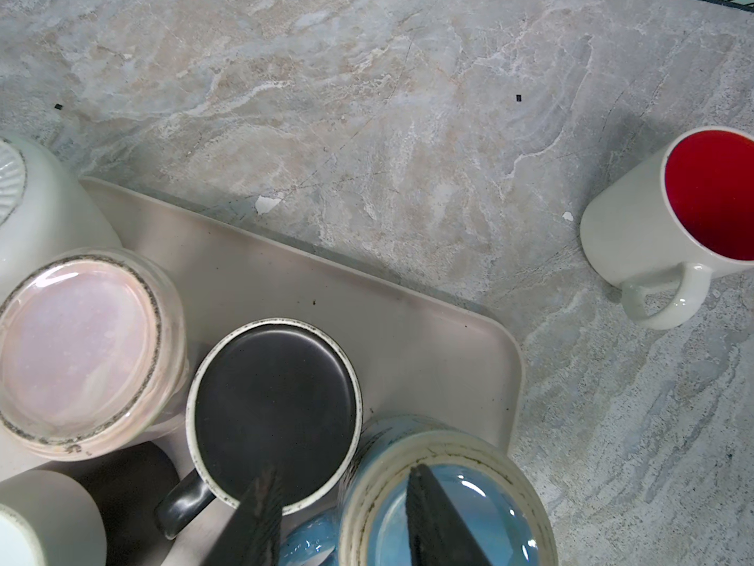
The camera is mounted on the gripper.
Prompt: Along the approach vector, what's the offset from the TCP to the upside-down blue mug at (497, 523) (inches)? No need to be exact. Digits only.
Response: 1

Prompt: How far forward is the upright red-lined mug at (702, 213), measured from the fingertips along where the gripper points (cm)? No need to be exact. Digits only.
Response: 19

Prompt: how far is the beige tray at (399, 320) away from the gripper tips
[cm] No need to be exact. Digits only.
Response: 19

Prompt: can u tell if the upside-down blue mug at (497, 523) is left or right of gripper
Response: right

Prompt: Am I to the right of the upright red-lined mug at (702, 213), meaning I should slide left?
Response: No

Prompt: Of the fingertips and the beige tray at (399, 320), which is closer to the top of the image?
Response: The beige tray at (399, 320)

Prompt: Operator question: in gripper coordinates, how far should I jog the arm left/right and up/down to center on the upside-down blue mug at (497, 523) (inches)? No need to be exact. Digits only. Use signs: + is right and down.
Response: (2, 2)

